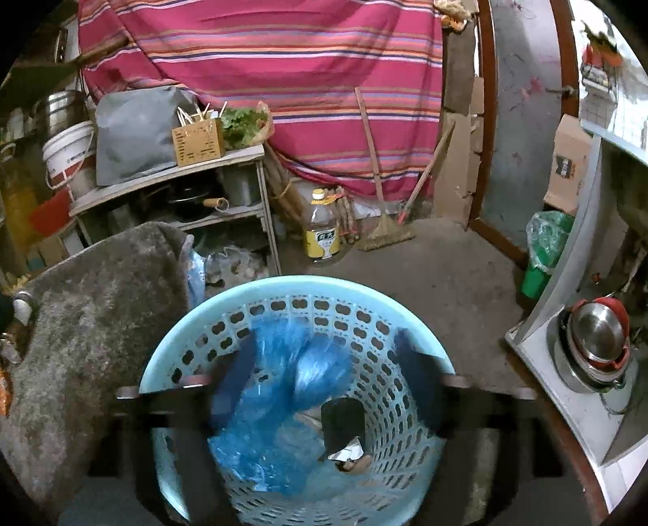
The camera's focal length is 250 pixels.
[request] What's the depth to the spot at pixel (403, 241) (mm)? Write numbers in words.
[reply] one thousand two hundred sixty-three millimetres
[request] Can you see whether the spot at pixel (497, 85) or the light blue plastic basket at (308, 289) is farther from the camera?
[reply] the spot at pixel (497, 85)
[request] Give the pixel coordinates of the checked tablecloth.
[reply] not in this picture
[request] Give the pixel coordinates of a broom.
[reply] (385, 231)
[request] For the log: distance between the spot at pixel (465, 109) and the spot at pixel (407, 179) (mm)? Write numbers in words.
[reply] five hundred eighty-five millimetres
